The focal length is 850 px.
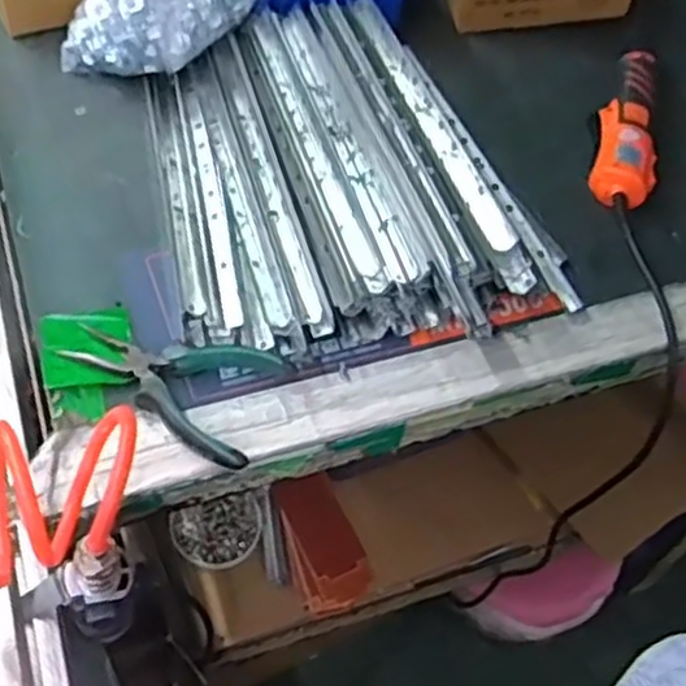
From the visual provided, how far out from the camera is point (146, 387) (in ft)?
1.824

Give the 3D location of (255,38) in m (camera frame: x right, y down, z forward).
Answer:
(-0.077, -0.268, 0.752)

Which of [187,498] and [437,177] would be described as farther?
[437,177]

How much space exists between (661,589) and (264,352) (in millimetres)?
1056

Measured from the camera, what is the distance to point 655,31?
0.899 m

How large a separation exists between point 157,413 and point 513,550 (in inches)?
21.55

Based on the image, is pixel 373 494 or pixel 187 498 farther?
pixel 373 494

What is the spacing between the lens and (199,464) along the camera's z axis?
538 mm

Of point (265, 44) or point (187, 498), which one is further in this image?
point (265, 44)

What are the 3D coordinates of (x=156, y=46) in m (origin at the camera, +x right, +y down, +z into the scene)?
(-0.155, -0.246, 0.704)

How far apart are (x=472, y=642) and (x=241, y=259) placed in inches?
35.31

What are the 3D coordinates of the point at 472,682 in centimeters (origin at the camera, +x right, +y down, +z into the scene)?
(19.2, 50.7, 127.9)

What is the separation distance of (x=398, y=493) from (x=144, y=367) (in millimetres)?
477

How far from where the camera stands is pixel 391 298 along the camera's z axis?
0.611m

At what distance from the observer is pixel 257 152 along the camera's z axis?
684 mm

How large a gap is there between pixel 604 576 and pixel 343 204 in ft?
2.422

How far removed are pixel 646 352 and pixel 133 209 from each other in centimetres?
40.9

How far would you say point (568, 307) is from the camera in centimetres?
65.2

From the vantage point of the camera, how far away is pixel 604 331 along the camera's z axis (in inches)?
25.83

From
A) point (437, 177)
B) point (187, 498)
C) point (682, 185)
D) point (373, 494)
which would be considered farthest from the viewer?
point (373, 494)

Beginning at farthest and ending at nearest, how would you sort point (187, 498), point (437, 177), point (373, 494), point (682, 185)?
point (373, 494) > point (682, 185) > point (437, 177) > point (187, 498)

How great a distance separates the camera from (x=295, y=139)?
2.249ft

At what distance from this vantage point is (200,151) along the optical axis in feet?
2.277
